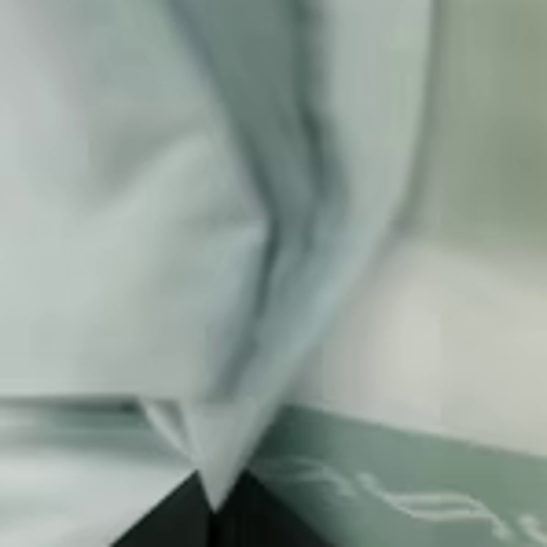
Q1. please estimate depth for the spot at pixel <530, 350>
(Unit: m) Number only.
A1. 0.187

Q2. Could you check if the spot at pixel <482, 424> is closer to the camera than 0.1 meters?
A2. No

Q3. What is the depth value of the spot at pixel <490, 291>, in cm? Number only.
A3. 18.4

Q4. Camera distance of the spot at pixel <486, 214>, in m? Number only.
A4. 0.175

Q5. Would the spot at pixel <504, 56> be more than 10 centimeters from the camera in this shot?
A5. Yes

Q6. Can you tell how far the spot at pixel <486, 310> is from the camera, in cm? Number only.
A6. 18.7

